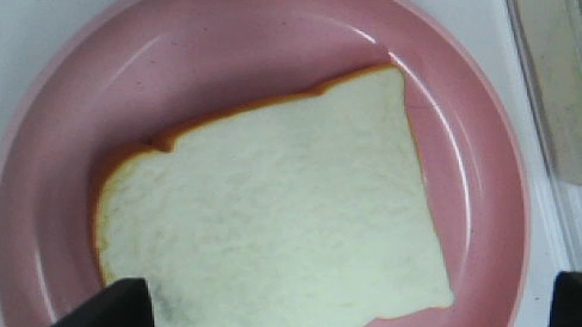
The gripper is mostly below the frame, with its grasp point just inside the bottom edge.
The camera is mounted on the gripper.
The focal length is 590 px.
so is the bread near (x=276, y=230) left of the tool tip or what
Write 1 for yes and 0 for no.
1
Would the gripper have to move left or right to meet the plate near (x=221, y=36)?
Left.
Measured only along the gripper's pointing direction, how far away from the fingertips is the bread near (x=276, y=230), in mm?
94 millimeters.
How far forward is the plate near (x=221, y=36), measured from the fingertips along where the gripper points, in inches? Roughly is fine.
5 inches.
